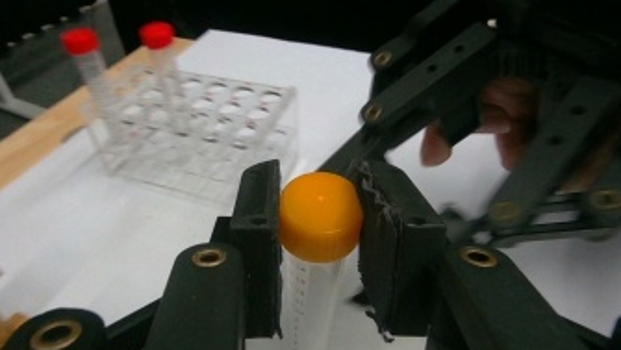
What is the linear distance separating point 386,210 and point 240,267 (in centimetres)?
3.2

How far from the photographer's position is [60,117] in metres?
0.45

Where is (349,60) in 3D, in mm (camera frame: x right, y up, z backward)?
(47, 142, -505)

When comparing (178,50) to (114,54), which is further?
(114,54)

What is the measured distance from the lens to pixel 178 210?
32.0cm

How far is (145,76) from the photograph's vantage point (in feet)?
1.13

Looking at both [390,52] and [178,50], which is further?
[178,50]

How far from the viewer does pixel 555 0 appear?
0.430 feet

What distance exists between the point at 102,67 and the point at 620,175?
0.31 m

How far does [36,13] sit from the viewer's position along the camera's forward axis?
6.494 feet

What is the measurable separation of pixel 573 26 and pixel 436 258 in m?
0.09

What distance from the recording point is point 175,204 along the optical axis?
0.33 metres

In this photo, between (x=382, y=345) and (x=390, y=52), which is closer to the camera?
(x=390, y=52)

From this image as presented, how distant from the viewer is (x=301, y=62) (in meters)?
0.50

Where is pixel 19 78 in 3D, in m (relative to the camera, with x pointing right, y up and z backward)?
(-1.305, 0.434, -1.711)

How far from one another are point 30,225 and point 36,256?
0.119ft

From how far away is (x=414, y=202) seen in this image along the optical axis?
0.08 metres
